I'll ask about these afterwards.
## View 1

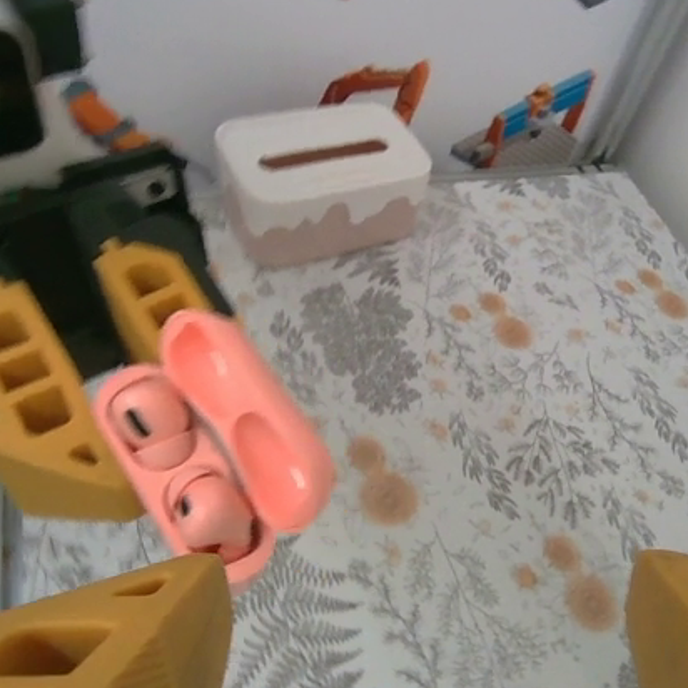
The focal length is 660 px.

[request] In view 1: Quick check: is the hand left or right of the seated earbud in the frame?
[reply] right
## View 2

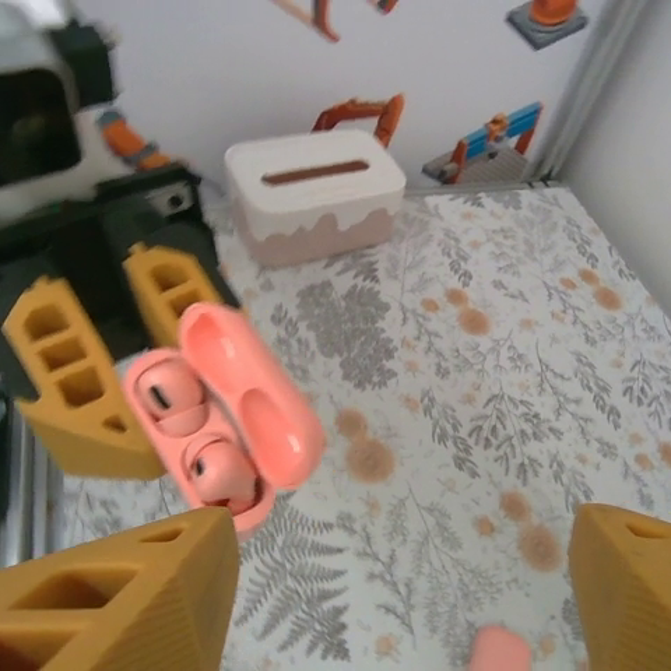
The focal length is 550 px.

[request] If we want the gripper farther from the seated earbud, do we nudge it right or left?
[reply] right
